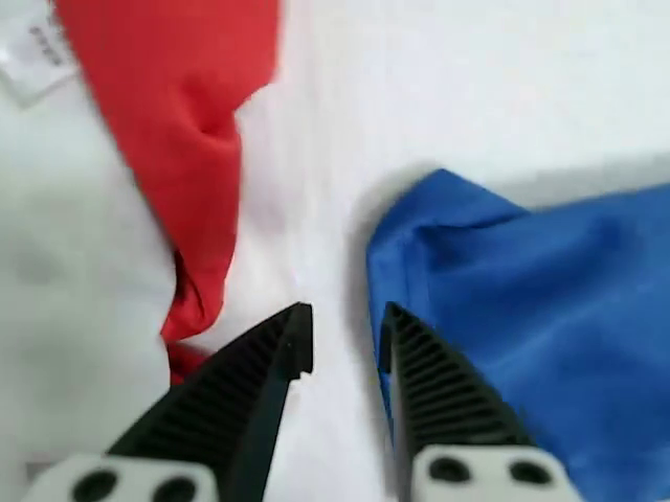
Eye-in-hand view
Input: At what distance from the camera does the red shirt at (179, 126) appear in inches?
Output: 4.1 in
Input: camera to the white garment at (73, 272) distance pls
Answer in inches.
Output: 4.3 in
Input: Work out which of the spot at (402, 187) and the spot at (173, 165) is closer to the camera.
Output: The spot at (173, 165)
Input: How far into the scene is the spot at (419, 281), counting from the camera in inches?
Output: 6.3 in
Input: What depth does the camera see the spot at (364, 321) at in inches?
Output: 6.6 in
Input: What distance separates the spot at (419, 281) from the white garment at (73, 272) in inches?
Output: 4.0 in
